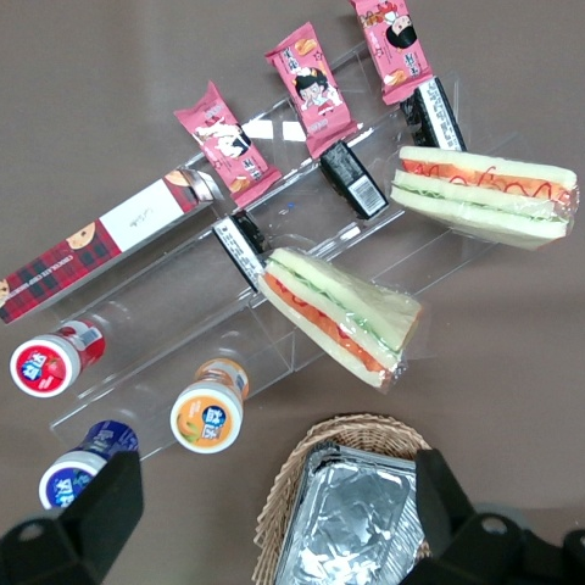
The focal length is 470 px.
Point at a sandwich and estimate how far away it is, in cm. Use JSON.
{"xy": [362, 322], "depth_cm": 34.8}
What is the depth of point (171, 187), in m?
0.45
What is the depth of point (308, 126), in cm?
48.6
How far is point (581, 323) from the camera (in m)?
0.59
